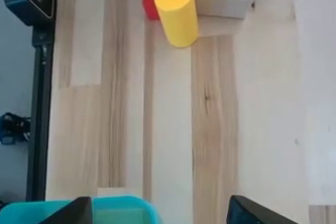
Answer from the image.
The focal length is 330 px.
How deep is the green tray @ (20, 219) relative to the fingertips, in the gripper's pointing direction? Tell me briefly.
It's 128 mm.
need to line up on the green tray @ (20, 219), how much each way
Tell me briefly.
Jog 96 mm left and 81 mm down.
